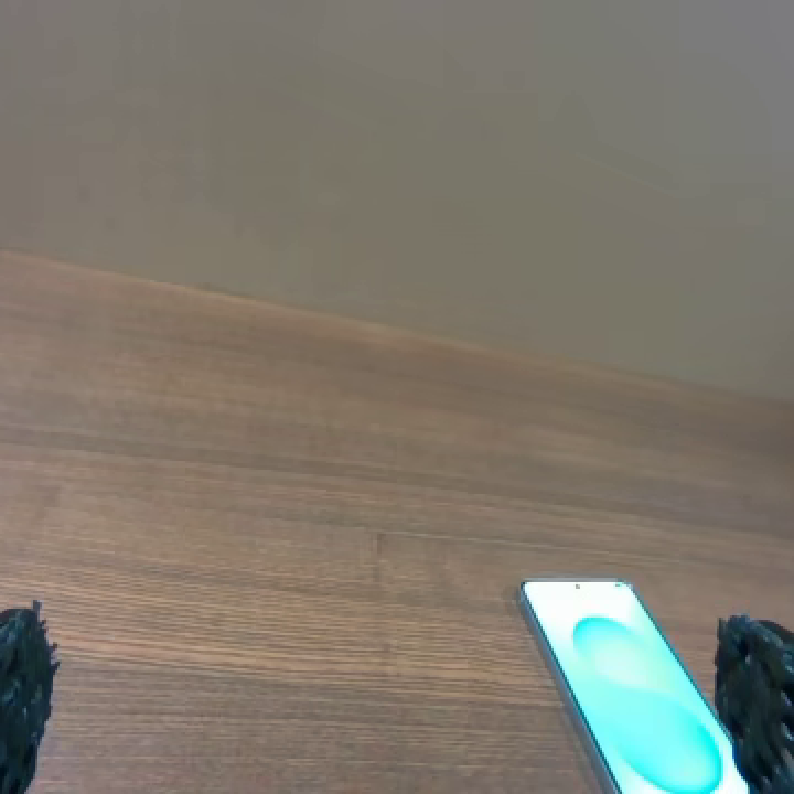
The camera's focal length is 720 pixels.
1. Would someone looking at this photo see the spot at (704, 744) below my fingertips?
Yes.
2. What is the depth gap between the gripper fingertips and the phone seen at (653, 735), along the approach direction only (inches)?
5.8 in.
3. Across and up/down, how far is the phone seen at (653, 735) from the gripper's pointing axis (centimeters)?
Go 11.4 cm right and 19.9 cm down.
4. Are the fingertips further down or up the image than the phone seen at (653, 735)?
The fingertips are further up in the image.
